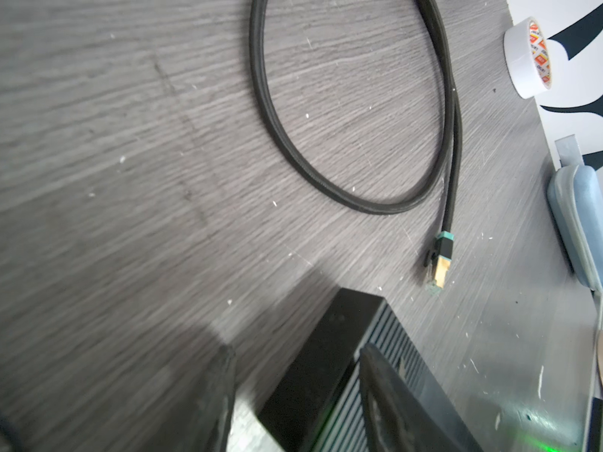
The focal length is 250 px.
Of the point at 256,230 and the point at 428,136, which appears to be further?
the point at 428,136

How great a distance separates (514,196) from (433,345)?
0.220 meters

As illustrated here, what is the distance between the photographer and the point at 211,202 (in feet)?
0.334

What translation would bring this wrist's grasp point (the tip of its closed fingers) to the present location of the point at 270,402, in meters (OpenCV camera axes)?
(-0.010, 0.021, 0.012)

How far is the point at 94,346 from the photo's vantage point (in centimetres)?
7.8

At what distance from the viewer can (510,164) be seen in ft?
0.980

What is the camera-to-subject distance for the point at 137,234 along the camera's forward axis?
0.086m

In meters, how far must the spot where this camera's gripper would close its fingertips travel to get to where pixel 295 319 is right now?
0.025

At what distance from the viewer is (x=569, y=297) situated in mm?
376

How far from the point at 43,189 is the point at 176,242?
4.0 cm

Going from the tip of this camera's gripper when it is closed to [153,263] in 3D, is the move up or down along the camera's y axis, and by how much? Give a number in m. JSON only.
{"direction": "up", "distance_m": 0.035}

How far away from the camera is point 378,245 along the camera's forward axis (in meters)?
0.157

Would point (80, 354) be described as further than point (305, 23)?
No

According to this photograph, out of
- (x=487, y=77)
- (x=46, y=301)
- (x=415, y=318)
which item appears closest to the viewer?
(x=46, y=301)

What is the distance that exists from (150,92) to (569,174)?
49.3cm

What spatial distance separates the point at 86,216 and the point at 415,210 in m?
0.183

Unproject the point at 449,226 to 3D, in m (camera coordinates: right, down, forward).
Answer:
(0.111, 0.000, 0.193)

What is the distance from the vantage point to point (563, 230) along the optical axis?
0.368 m

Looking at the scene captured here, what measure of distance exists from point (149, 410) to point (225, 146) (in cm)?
9.4

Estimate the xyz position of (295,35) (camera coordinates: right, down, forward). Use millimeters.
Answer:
(-3, -97, 133)

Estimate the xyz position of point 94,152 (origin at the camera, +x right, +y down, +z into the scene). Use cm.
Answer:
(-6.9, -2.3, 8.1)

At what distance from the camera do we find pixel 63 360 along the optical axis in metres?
0.074

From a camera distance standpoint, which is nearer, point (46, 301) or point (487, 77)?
point (46, 301)

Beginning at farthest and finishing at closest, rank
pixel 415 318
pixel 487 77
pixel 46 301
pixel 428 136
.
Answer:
pixel 487 77
pixel 428 136
pixel 415 318
pixel 46 301

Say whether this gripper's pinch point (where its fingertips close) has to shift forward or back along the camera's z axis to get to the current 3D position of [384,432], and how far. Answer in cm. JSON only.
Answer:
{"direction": "back", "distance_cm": 1.8}

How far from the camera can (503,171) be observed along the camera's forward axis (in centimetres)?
28.4
